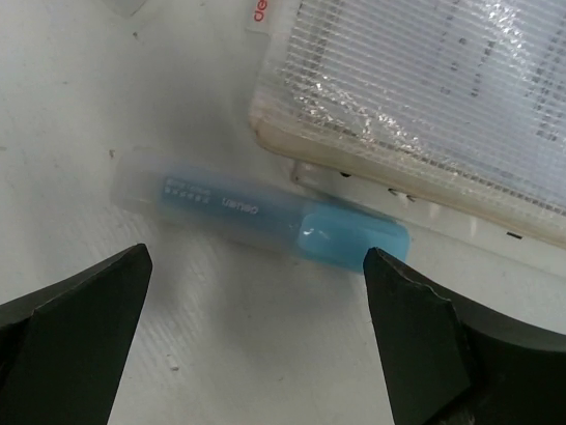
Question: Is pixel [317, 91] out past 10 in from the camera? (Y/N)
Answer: N

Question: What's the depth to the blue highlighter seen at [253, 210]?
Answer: About 6.0 in

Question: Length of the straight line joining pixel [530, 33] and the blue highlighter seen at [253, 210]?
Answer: About 4.6 in

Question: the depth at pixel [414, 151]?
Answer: About 5.6 in

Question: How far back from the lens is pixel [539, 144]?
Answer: About 5.9 in

